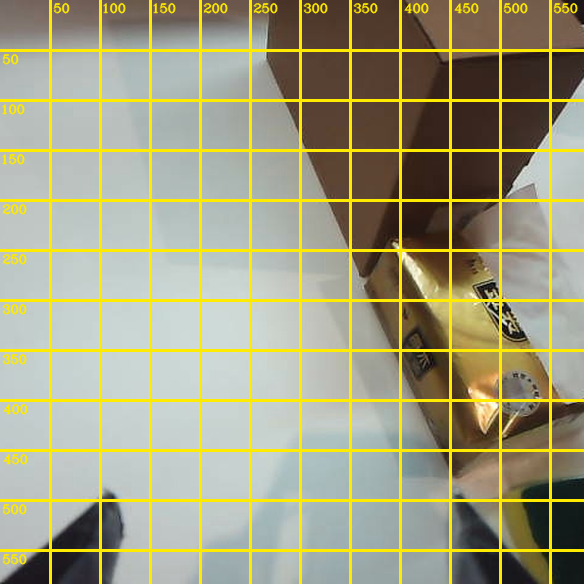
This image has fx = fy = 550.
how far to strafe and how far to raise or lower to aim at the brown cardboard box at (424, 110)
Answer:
4.9 cm right / 2.8 cm up
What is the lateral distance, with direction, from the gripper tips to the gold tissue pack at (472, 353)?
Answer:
8.2 cm right
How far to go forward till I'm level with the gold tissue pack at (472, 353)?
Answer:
18.4 cm
